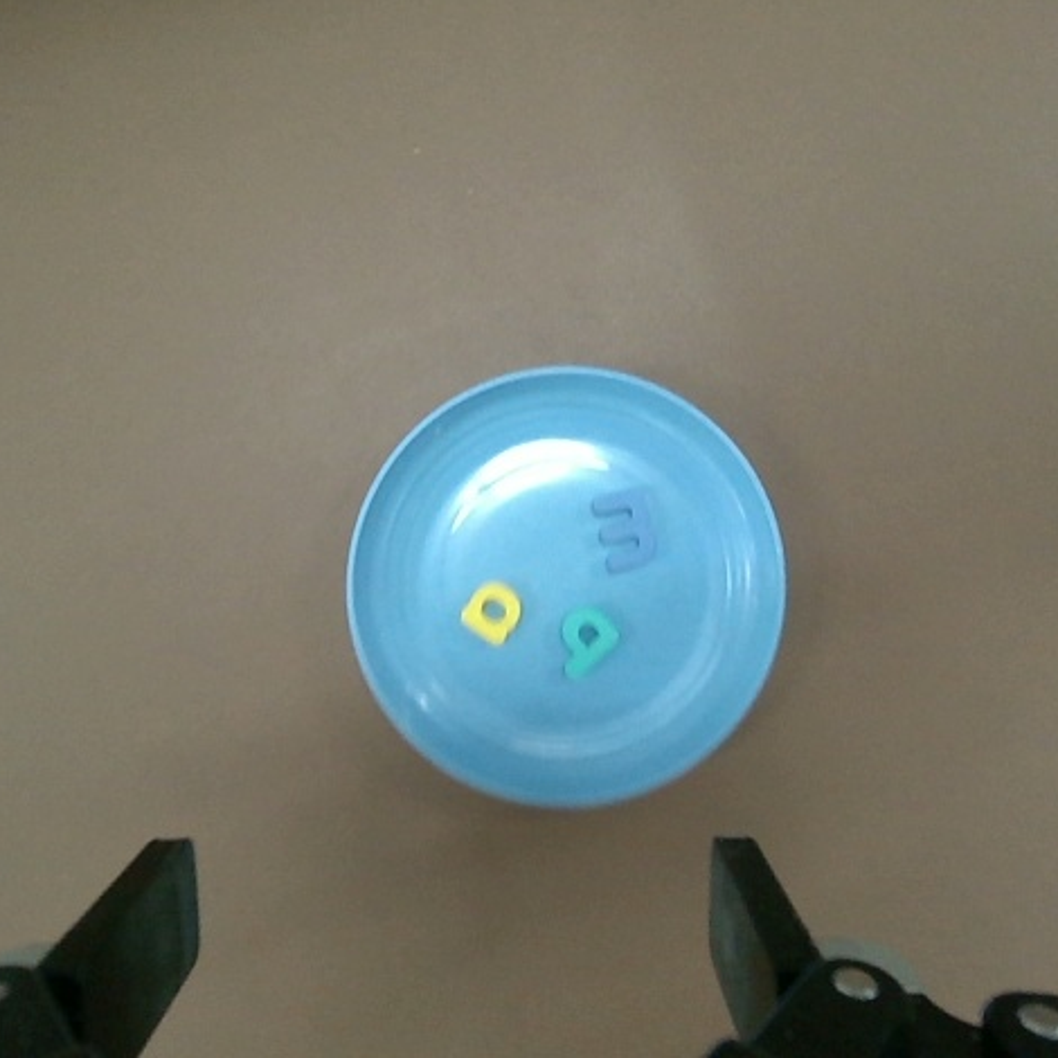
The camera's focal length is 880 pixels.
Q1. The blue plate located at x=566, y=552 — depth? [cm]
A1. Close to 41.0 cm.

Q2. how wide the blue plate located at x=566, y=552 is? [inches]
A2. Approximately 7.8 in.

